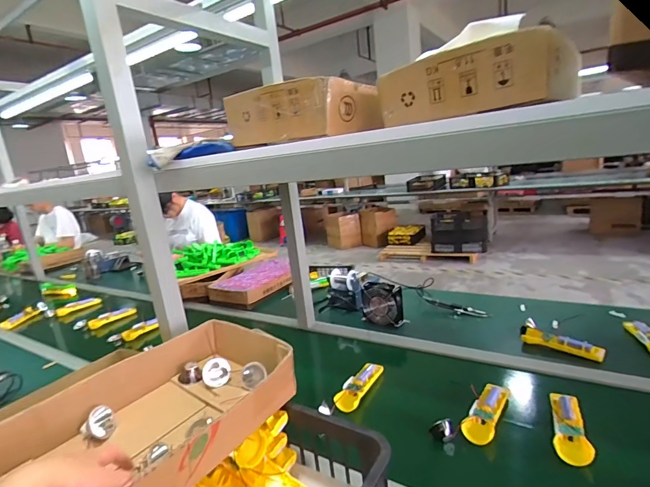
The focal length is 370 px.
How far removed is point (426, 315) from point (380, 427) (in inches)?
21.23

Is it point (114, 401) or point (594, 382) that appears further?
point (594, 382)

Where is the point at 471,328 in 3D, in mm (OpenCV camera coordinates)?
(420, 244, 1050)

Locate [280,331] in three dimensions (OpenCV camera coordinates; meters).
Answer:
(-0.147, 0.292, 1.218)

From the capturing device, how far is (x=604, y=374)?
0.71m

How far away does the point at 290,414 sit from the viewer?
58.6 centimetres

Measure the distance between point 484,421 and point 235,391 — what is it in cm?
44.4

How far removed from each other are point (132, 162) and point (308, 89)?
0.36m

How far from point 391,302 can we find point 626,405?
0.54 meters

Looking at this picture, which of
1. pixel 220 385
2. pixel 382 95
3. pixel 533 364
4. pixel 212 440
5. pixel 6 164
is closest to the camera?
pixel 212 440

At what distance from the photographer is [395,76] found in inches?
19.45

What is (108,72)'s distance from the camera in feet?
2.04

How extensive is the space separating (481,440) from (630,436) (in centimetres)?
27.5

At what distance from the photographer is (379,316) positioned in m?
1.09

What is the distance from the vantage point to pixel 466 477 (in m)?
0.64

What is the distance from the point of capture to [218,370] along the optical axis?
2.038 feet

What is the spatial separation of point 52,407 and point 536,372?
2.920ft

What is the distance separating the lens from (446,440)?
2.092ft

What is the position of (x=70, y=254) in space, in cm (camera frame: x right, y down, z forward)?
(-171.0, 7.2, 246.1)

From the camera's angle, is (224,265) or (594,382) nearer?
(594,382)

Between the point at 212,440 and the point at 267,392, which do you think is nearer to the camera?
the point at 212,440

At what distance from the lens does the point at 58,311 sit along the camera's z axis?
4.858 feet

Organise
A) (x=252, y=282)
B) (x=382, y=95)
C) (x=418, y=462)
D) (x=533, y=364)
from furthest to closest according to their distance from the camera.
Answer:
(x=252, y=282), (x=533, y=364), (x=418, y=462), (x=382, y=95)
